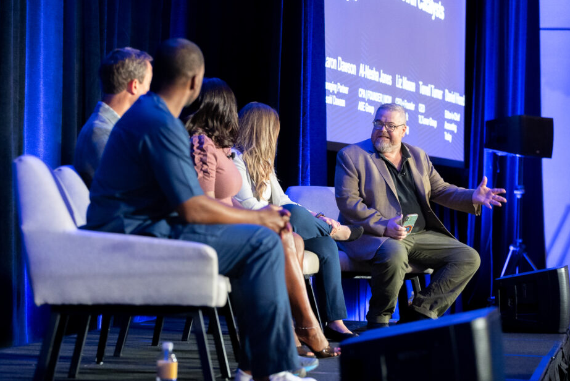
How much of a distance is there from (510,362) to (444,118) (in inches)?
262

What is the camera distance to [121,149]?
12.0 feet

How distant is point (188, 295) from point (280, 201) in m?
3.15

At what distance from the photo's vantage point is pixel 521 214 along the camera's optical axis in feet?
41.7

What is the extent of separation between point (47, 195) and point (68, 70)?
3248mm

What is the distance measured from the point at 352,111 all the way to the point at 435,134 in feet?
6.62

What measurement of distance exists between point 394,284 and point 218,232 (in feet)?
11.0

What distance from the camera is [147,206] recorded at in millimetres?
3735

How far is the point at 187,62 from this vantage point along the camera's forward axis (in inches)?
147

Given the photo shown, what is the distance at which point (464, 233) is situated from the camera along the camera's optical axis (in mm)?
12960

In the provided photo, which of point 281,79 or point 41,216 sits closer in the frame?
point 41,216

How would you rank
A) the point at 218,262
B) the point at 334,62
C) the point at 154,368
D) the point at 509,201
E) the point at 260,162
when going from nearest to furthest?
1. the point at 218,262
2. the point at 154,368
3. the point at 260,162
4. the point at 334,62
5. the point at 509,201

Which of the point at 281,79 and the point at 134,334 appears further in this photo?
the point at 281,79

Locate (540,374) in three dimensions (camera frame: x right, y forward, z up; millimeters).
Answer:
(864, 4750, -622)

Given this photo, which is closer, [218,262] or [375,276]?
[218,262]

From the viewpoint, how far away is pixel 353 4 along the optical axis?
32.0ft

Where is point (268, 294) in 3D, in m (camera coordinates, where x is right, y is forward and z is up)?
(-0.04, 3.56, -0.26)

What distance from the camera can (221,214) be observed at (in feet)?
12.0

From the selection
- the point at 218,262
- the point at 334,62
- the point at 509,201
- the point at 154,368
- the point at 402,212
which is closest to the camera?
the point at 218,262

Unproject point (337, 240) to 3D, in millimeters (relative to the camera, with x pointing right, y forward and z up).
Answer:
(274, 7328, -263)

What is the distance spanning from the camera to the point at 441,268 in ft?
24.5

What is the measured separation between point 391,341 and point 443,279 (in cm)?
462

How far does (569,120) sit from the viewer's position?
13.0m
